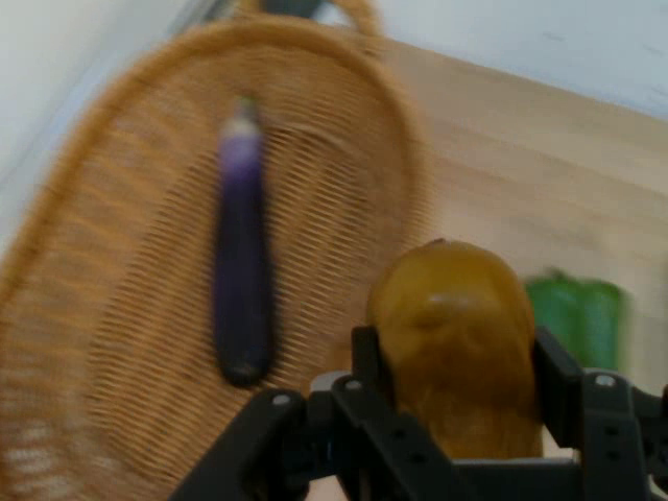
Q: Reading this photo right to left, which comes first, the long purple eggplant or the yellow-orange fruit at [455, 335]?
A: The yellow-orange fruit
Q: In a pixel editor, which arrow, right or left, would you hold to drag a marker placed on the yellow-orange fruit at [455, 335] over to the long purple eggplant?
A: Left
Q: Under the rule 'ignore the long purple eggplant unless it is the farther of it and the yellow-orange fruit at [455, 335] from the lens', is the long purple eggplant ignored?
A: No
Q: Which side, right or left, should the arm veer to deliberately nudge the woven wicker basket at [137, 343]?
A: Left
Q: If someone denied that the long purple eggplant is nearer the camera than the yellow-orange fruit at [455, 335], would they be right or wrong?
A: Right
